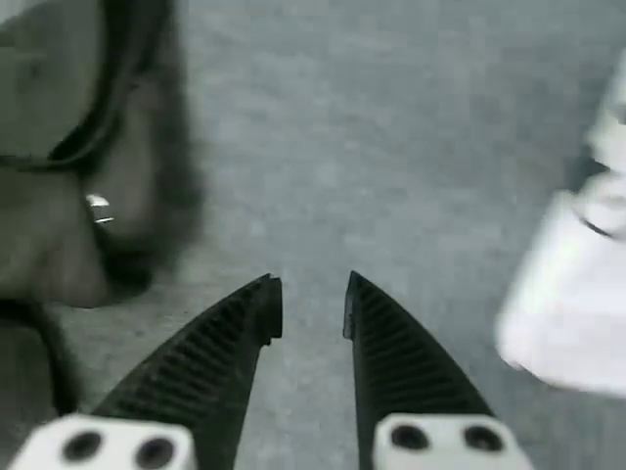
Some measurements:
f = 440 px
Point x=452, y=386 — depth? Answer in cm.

8.9 centimetres

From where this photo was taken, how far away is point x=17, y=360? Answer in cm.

24.8 centimetres

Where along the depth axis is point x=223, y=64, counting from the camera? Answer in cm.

19.7 centimetres

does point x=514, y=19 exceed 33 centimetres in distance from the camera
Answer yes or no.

no

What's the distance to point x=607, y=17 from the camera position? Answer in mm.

184 millimetres

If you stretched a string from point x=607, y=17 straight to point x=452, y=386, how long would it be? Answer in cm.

18.1 centimetres

